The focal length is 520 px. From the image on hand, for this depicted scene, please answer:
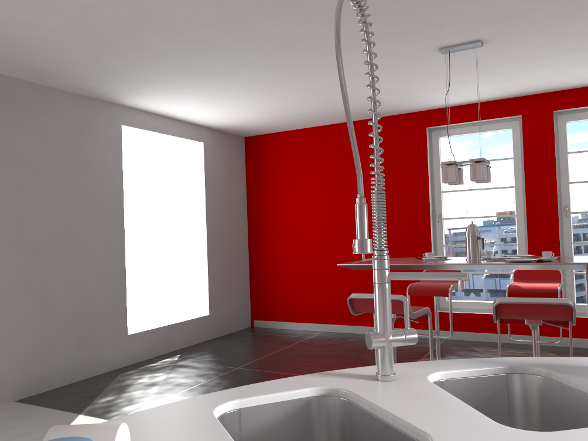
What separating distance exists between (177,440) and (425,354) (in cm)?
457

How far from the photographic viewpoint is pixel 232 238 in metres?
6.79

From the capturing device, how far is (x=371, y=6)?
3.15 m

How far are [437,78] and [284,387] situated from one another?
4082 millimetres

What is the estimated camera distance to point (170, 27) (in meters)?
3.36

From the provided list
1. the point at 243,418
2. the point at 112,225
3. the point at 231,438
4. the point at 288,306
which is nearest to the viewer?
the point at 231,438

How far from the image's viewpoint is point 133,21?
324 cm

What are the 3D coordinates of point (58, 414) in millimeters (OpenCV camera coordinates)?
(-1696, 1403, 3741)

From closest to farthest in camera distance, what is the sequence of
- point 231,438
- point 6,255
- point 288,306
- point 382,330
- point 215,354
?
point 231,438 → point 382,330 → point 6,255 → point 215,354 → point 288,306

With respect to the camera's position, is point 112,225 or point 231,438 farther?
point 112,225

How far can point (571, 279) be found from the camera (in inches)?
210

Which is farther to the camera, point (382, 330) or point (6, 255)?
point (6, 255)

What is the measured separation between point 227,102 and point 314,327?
3.03 metres

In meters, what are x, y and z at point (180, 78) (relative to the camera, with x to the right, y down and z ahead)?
(-0.96, -1.21, 4.42)

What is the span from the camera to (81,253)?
4724 mm

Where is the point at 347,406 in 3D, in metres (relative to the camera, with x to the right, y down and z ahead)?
(0.12, 0.42, 1.18)

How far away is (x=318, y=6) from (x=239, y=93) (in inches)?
76.8

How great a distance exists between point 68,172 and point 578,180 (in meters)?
4.98

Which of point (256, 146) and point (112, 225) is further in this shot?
point (256, 146)

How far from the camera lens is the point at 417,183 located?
19.7 feet

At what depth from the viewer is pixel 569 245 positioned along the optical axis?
5341 millimetres

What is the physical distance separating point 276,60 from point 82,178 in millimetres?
2129

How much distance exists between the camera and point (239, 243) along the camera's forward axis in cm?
692
